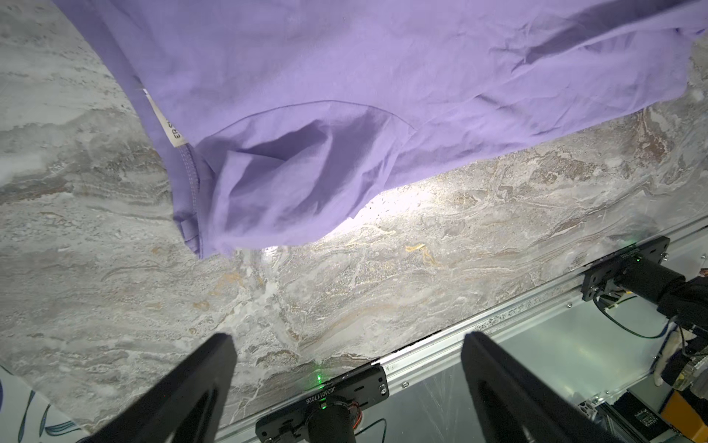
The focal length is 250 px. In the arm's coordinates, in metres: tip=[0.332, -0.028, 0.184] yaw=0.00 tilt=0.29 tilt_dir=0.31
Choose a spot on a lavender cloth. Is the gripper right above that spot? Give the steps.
Lavender cloth: at (325, 102)
Where the gripper would land: (301, 195)
Gap right in the picture ≈ 0.027 m
Gap up in the picture ≈ 0.082 m
Picture right, in the arm's axes = (cos(yaw), sin(yaw)) = (cos(0.00), sin(0.00)) = (1.000, 0.000)
Picture up, in the arm's axes = (-sin(yaw), cos(yaw)) = (0.000, 1.000)
Move = gap right × picture right + gap up × picture up = 0.027 × (1.000, 0.000) + 0.082 × (0.000, 1.000) = (0.027, 0.082) m
Target = tip + move = (0.332, -0.028) + (0.027, 0.082) = (0.359, 0.054) m
Length of the move = √(0.027² + 0.082²) = 0.086 m
Lined up (within 0.02 m)? 0.086 ≥ 0.02, so no
